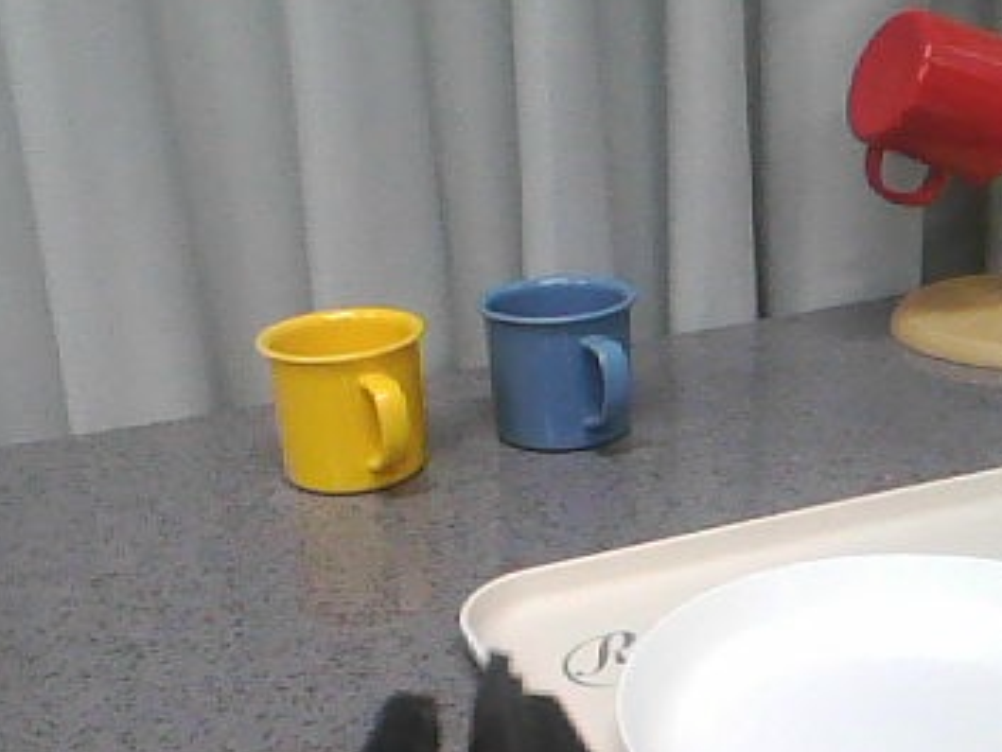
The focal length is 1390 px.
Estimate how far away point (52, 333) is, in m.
0.733
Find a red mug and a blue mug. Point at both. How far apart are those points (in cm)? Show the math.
Red mug: pixel (946, 92), depth ~ 66.9 cm
Blue mug: pixel (563, 381), depth ~ 64.6 cm
Offset in the image plane ~ 23.1 cm
Depth offset = 66.9 - 64.6 = 2.3 cm
Distance = sqrt(offset in the image plane**2 + depth offset**2) = sqrt(23.1**2 + 2.3**2) = 23.2 cm
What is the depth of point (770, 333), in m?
0.811
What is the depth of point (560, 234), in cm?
77.3
